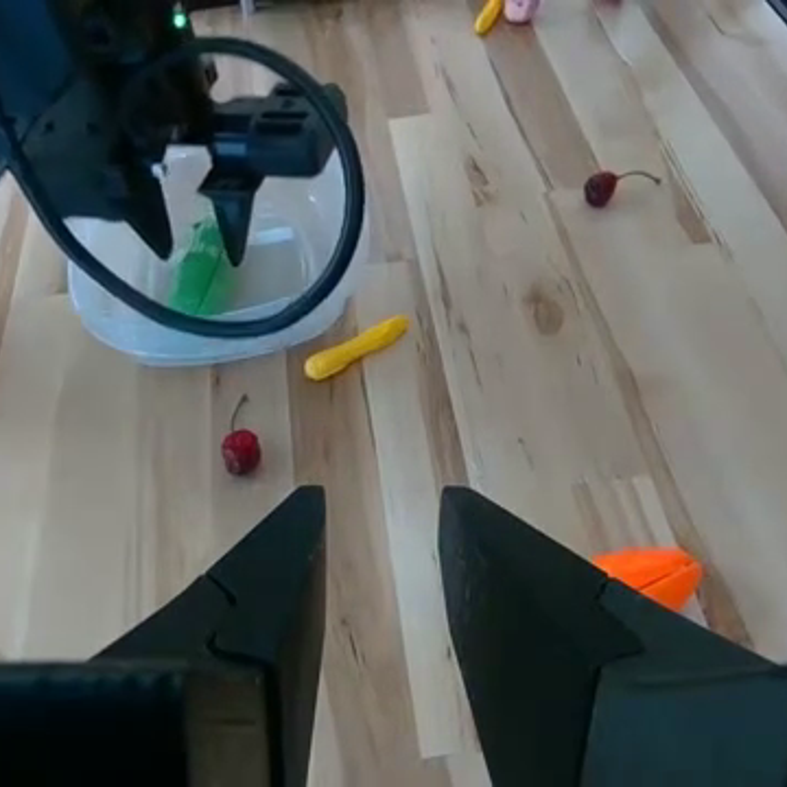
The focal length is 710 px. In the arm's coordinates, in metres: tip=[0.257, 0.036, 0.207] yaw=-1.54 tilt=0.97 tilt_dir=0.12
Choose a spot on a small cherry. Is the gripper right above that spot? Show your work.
Small cherry: pixel (600, 186)
Going straight down, the gripper lands at: (423, 760)
Error right in the image ≈ 0.135 m
Error up in the image ≈ 0.324 m
Image right, in the arm's axes = (cos(yaw), sin(yaw)) = (cos(-1.54), sin(-1.54)) = (0.031, -1.000)
Image up, in the arm's axes = (-sin(yaw), cos(yaw)) = (1.000, 0.031)
Move = error right × image right + error up × image up = 0.135 × (0.031, -1.000) + 0.324 × (1.000, 0.031) = (0.328, -0.125) m
Goal = tip + move = (0.257, 0.036) + (0.328, -0.125) = (0.585, -0.089) m
Distance to move = √(0.328² + (-0.125)²) = 0.351 m
Lined up (within 0.02 m)? 0.351 ≥ 0.02, so no
